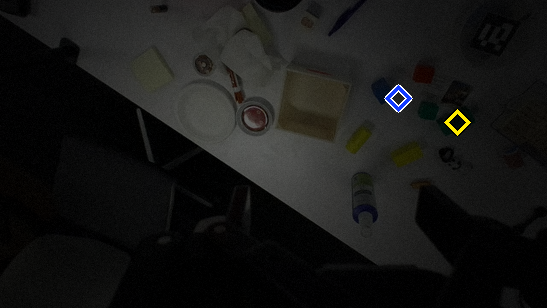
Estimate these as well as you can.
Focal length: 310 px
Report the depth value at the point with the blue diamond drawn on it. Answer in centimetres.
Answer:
Around 65.4 centimeters.
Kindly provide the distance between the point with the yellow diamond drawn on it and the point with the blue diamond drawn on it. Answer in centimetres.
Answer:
Around 12.4 centimeters.
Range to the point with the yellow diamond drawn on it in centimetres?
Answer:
Around 63.3 centimeters.
